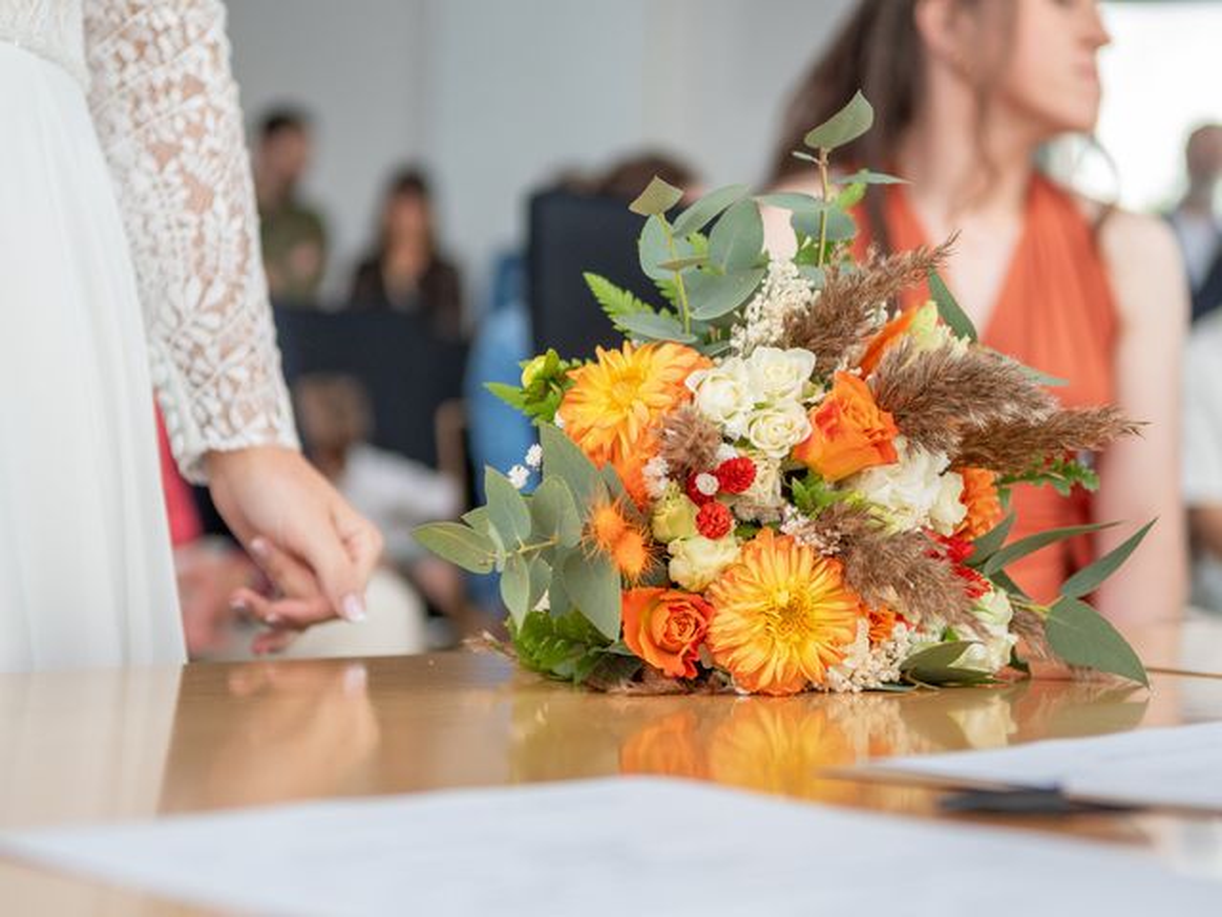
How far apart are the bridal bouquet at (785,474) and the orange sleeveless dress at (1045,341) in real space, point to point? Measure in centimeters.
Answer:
117 cm
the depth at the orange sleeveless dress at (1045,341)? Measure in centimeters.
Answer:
303 cm
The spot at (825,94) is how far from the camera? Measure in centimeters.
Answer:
310 cm
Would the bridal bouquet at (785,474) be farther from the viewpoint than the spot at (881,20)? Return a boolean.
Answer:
false
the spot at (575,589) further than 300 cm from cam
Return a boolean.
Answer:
false
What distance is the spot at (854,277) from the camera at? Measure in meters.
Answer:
1.88 m
